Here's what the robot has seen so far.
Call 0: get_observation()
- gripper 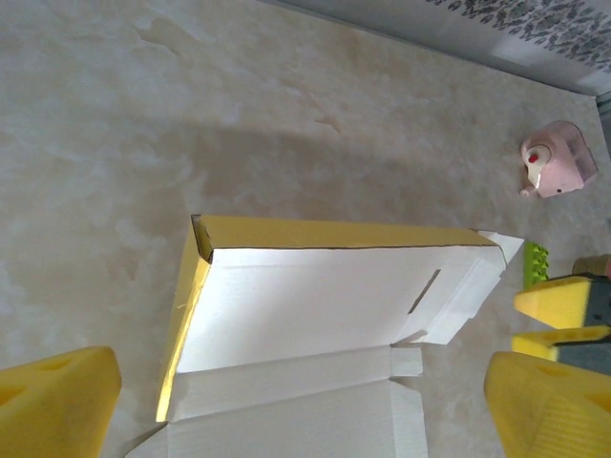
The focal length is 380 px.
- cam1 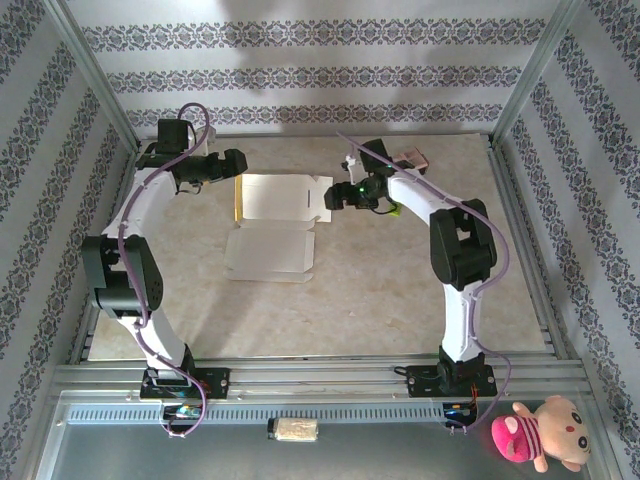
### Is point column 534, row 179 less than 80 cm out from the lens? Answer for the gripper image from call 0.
Yep

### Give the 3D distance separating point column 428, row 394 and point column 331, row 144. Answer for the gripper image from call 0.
Roughly 25.3 cm

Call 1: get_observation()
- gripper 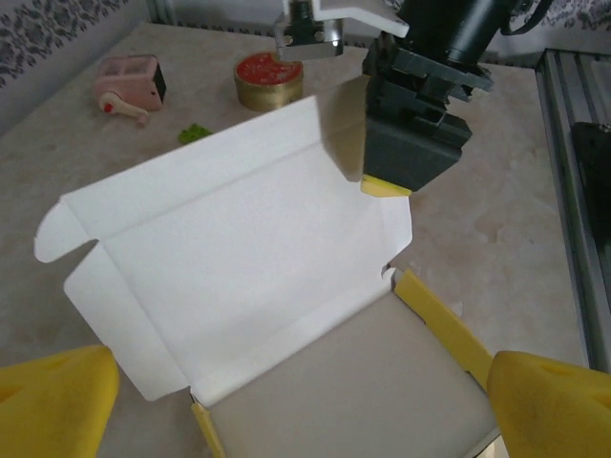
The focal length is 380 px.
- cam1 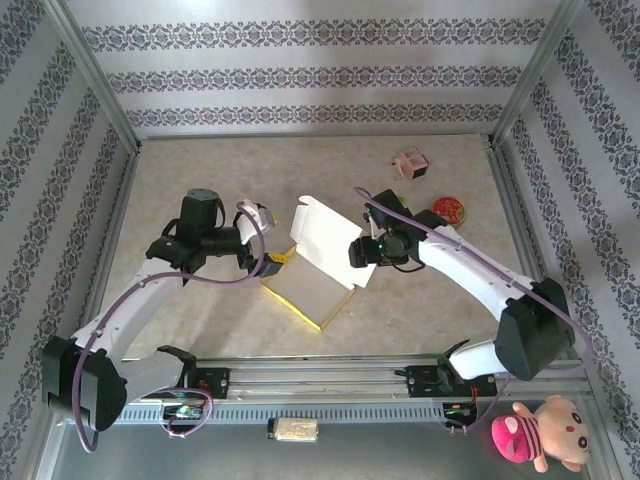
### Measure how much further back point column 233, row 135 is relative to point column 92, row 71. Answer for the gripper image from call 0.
Roughly 4.4 cm

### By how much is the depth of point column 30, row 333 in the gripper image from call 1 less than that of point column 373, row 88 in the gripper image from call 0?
6.6 cm

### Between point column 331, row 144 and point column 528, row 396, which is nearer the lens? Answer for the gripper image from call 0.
Point column 528, row 396

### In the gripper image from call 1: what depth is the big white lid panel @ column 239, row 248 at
Roughly 24.7 cm

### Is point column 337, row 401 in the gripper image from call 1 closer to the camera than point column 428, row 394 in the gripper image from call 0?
Yep

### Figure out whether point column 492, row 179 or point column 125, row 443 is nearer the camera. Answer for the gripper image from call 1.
Point column 125, row 443

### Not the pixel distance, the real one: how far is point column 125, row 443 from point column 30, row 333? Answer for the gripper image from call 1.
Roughly 13.9 cm

